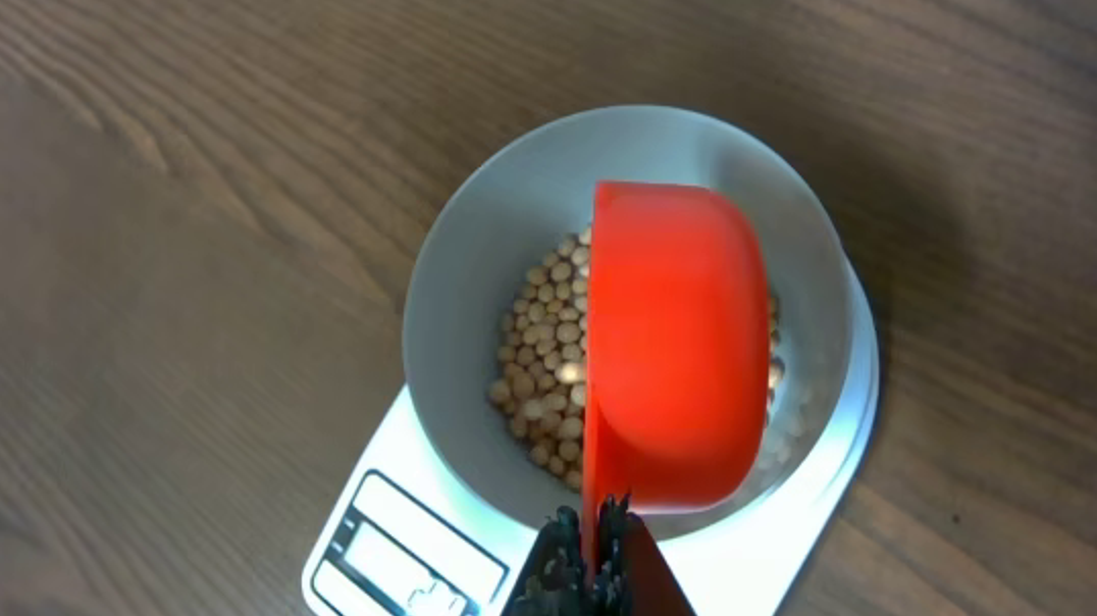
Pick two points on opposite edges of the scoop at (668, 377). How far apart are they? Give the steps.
Physical size: about 2.9 cm
Edge pixels: (588, 375), (765, 381)
Size in the image = sqrt((765 - 588)^2 + (381 - 375)^2) = 177 px
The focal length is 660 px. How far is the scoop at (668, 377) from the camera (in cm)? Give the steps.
Distance from the camera = focal length * physical size / size in the image = 660 * 2.9 / 177 = 10.8 cm
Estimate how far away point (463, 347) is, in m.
0.209
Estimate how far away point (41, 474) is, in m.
0.323
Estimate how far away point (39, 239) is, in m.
0.358
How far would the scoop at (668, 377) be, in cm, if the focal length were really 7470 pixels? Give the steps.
Distance from the camera = focal length * physical size / size in the image = 7470 * 2.9 / 177 = 122.4 cm
